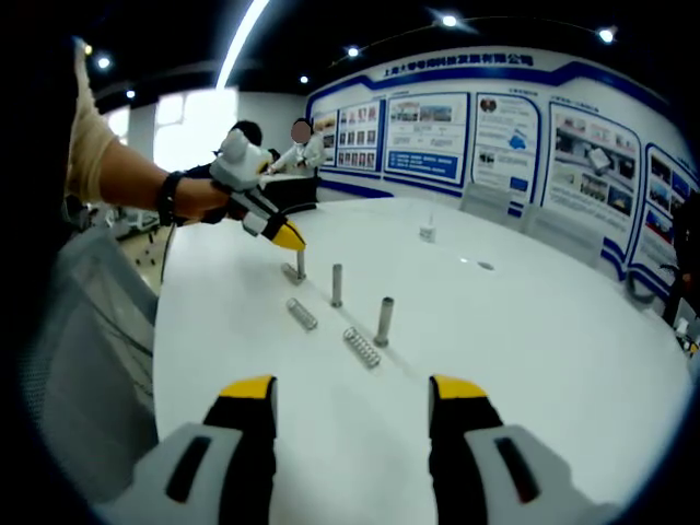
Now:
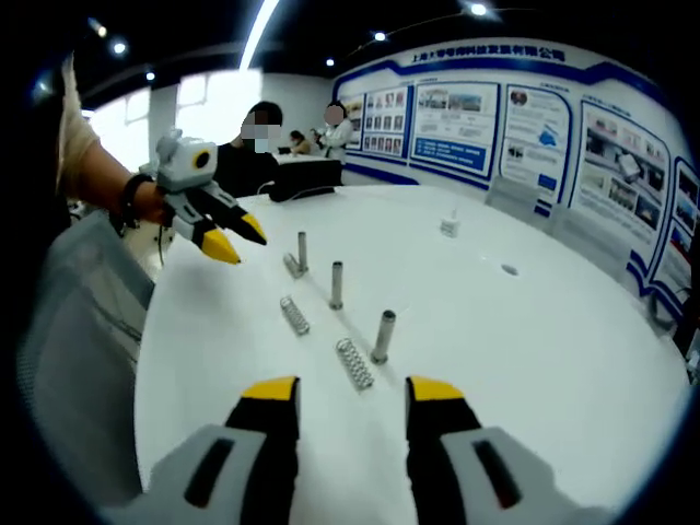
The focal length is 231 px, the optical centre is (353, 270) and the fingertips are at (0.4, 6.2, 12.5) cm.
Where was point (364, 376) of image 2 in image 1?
[371, 357]
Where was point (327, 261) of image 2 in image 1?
[322, 269]
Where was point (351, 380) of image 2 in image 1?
[360, 360]
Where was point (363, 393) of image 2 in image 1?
[372, 370]
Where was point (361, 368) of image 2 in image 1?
[368, 350]
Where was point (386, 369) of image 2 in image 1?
[389, 351]
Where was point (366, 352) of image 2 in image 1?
[370, 338]
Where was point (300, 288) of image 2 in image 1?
[301, 292]
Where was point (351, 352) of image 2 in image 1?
[357, 339]
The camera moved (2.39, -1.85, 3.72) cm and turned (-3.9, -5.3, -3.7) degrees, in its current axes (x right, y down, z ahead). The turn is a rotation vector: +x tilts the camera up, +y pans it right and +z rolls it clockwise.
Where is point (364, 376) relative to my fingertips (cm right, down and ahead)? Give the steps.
Same point in image 1: (371, 357)
Lens distortion: too large to triangulate
Estimated depth ≈ 18.2 cm
Right of the camera ≈ 0.9 cm
Down from the camera ≈ 9.1 cm
From the fingertips = (right, down, depth) − fingertips = (0.9, 9.1, 18.2) − (0.4, 6.2, 12.5) = (0.5, 2.9, 5.7) cm
If I closed now, would that point be between the fingertips? no
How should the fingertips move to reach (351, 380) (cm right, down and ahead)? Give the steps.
Same point in image 1: (360, 360)
Lens distortion: too large to triangulate
Estimated depth ≈ 18.5 cm
Right of the camera ≈ -0.2 cm
Down from the camera ≈ 9.5 cm
From the fingertips = (right, down, depth) − fingertips = (-0.2, 9.5, 18.5) − (0.4, 6.2, 12.5) = (-0.6, 3.3, 6.0) cm
If I closed now, would that point be between the fingertips? no
